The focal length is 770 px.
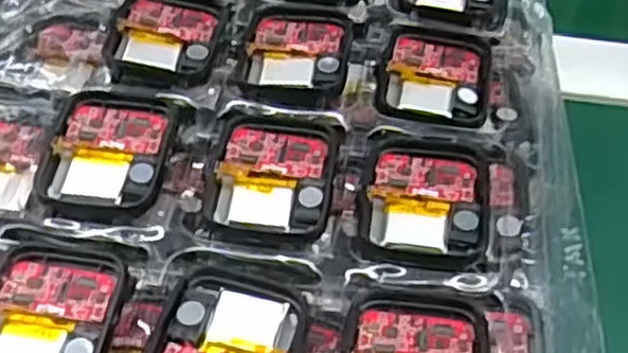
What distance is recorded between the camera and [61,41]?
28.7 cm

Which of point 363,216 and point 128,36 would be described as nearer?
point 363,216

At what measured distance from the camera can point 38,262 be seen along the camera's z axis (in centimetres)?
22.0

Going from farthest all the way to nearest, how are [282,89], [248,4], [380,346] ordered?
[248,4] > [282,89] > [380,346]

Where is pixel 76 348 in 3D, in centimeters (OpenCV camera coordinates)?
(-6.2, 4.5, 20.4)

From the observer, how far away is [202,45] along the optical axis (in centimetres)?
27.1

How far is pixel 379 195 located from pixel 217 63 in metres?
0.077

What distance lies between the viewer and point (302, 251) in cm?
22.1

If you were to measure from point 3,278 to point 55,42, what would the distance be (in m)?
0.106

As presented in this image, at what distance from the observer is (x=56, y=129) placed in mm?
241

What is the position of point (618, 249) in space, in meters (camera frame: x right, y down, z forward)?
(0.117, 0.028, 0.298)

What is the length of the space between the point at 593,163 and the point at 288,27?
0.142m

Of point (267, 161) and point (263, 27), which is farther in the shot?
point (263, 27)

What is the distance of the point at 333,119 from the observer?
249 mm

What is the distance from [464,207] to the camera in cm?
23.0

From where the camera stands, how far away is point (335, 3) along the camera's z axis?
0.952ft

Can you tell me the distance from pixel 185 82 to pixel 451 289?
113 millimetres

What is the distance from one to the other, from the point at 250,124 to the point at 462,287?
8.5 cm

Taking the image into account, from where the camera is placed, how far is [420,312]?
210mm

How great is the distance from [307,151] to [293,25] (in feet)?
0.195

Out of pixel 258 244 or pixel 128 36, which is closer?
pixel 258 244

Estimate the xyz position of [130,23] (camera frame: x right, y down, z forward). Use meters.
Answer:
(-0.065, -0.054, 0.274)

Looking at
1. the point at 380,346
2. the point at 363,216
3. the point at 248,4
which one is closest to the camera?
the point at 380,346
